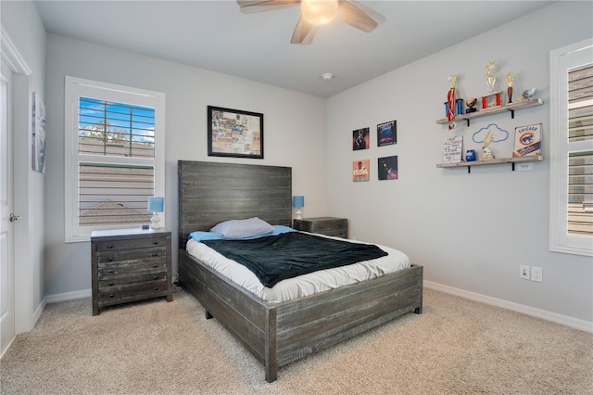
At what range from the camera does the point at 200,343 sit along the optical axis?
7.04 ft

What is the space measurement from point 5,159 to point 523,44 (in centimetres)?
435

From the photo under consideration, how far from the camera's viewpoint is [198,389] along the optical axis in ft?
5.41

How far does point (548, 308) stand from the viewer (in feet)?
8.42

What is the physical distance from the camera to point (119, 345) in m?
2.12

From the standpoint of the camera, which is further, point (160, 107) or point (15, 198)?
point (160, 107)

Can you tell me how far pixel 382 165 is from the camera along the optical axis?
399 cm

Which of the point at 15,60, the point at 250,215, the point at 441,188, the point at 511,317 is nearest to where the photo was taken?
the point at 15,60

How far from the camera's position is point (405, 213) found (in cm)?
372

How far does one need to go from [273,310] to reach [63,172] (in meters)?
2.71

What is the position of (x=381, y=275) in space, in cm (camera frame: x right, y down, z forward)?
(69, 64, 240)

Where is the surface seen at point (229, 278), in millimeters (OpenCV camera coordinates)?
(-515, 621, 2254)

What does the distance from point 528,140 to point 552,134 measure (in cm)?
17

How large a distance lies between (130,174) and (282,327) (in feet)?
8.42

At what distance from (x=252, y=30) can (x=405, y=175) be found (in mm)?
2409

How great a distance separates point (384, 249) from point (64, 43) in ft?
12.5

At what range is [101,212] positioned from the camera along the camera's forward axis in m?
3.16

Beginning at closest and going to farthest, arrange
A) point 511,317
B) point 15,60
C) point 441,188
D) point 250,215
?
1. point 15,60
2. point 511,317
3. point 441,188
4. point 250,215

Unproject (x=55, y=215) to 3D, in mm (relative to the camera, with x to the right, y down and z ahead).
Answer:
(-2424, 181, 2953)

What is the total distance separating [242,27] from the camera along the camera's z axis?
2822 mm

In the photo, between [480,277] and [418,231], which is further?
[418,231]

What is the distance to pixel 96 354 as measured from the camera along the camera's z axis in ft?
6.56

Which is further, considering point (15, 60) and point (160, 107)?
point (160, 107)
